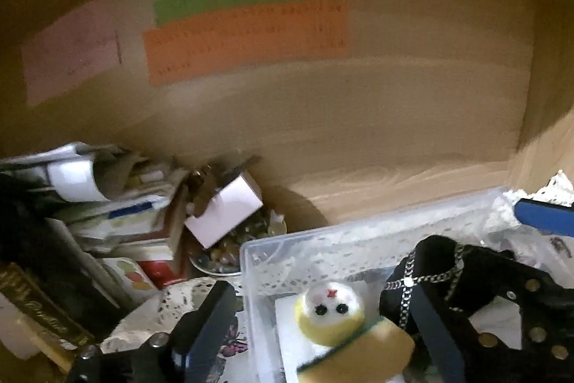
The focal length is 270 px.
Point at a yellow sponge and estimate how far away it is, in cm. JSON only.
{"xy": [377, 352], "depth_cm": 14.0}
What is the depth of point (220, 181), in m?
0.24
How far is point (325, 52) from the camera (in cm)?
24.5
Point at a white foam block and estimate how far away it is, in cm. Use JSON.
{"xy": [297, 344], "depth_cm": 19.1}
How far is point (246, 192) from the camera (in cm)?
23.7
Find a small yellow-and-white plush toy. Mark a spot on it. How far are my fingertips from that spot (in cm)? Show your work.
Where the fingertips would meet: pixel (322, 284), depth ≈ 13.1 cm
Small yellow-and-white plush toy: pixel (329, 310), depth ≈ 16.8 cm
Forward = object depth - fingertip depth = 16.8 - 13.1 = 3.7 cm
Right of the fingertips ≈ 0.4 cm
Down from the fingertips ≈ 2.7 cm
Total distance = √(forward² + right² + down²) = √(3.7² + 0.4² + 2.7²) = 4.6 cm
